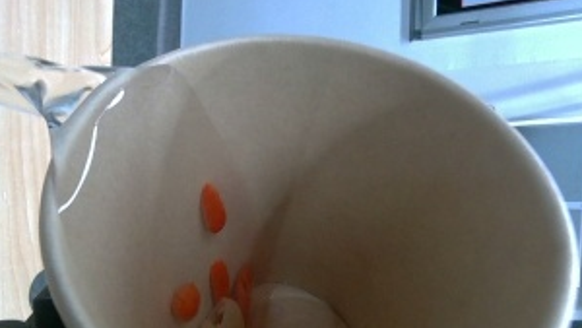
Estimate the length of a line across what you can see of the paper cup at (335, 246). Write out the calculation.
True size ≈ 8.2 cm
Edges: (41, 246), (573, 246)
Size in the image = 573 − 41 = 532 px
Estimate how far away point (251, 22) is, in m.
1.52
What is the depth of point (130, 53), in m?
1.48
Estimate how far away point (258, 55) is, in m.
0.10
